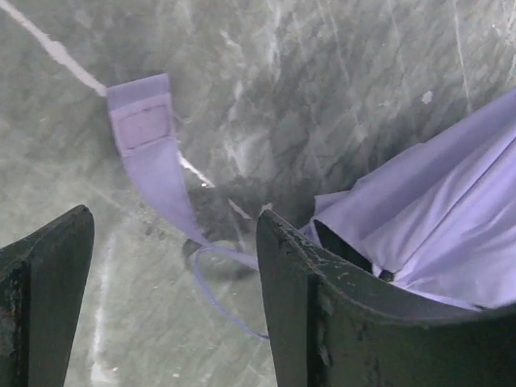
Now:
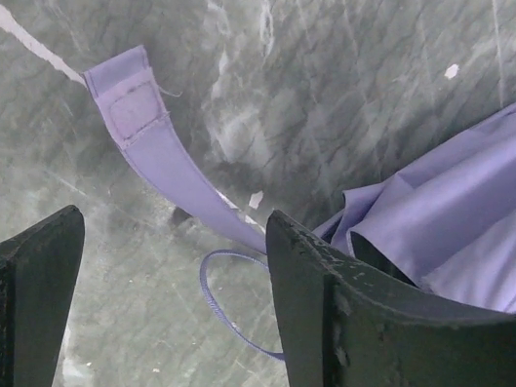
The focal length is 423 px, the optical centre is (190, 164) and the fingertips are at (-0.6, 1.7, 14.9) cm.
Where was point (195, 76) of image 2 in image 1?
[215, 101]
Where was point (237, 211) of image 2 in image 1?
[249, 221]
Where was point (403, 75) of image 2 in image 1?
[387, 100]
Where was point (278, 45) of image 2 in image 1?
[284, 75]
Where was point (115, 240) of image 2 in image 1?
[143, 248]
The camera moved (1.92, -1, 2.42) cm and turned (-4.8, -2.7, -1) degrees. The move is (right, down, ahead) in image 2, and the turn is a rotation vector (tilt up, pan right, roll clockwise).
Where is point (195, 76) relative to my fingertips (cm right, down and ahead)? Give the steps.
In image 1: (215, 101)
Lens distortion: small
With the camera's turn undone = (215, 101) rotated by (4.8, 2.7, 1) degrees = (237, 65)
Disparity in x = 237 - 195 = 42 px
Pixels from centre = 237 - 190 = 47 px
Depth = (focal length * move right - pixels from centre * move ahead) / disparity = (423 * 1.92 - 47 * 2.42) / 42 = (812.16 - 113.74) / 42 = 698.42 / 42 = 16.6 cm
Right of the camera = (x - centre x) * depth / focal length = (195 - 190) * 16.6 / 423 = 0.2 cm
Down from the camera = (y - centre y) * depth / focal length = (76 - 164) * 16.6 / 423 = -3.5 cm
Offset = (right, down, depth) - fingertips = (0.2, -3.5, 16.6) - (-0.6, 1.7, 14.9) = (0.8, -5.2, 1.7) cm
Between the fingers? no
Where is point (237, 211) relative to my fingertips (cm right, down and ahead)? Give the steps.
In image 1: (249, 221)
Lens distortion: small
With the camera's turn undone = (249, 221) rotated by (4.8, 2.7, 1) degrees = (268, 187)
Disparity in x = 268 - 237 = 31 px
Pixels from centre = 268 - 190 = 78 px
Depth = (focal length * move right - pixels from centre * move ahead) / disparity = (423 * 1.92 - 78 * 2.42) / 31 = (812.16 - 188.76) / 31 = 623.4 / 31 = 20.1 cm
Right of the camera = (x - centre x) * depth / focal length = (237 - 190) * 20.1 / 423 = 2.2 cm
Down from the camera = (y - centre y) * depth / focal length = (211 - 164) * 20.1 / 423 = 2.2 cm
Offset = (right, down, depth) - fingertips = (2.2, 2.2, 20.1) - (-0.6, 1.7, 14.9) = (2.8, 0.5, 5.2) cm
Between the fingers? no
